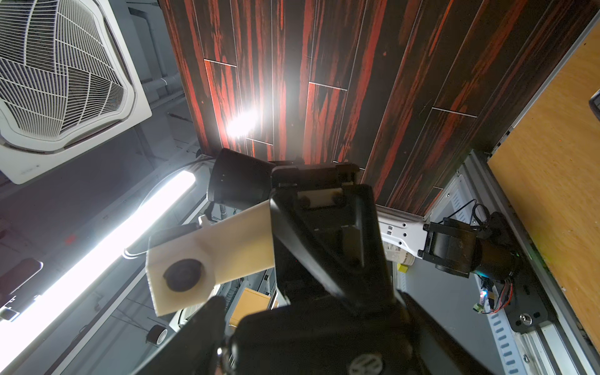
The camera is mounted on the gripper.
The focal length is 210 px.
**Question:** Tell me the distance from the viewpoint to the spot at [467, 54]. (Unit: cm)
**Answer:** approximately 45.7 cm

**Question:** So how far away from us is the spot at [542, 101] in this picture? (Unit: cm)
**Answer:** approximately 39.5 cm

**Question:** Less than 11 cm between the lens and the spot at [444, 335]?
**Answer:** yes

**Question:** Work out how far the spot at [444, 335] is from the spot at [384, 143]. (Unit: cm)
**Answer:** approximately 62.1 cm

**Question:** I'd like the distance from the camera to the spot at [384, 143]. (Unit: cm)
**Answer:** approximately 63.4 cm

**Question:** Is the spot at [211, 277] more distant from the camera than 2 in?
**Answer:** yes

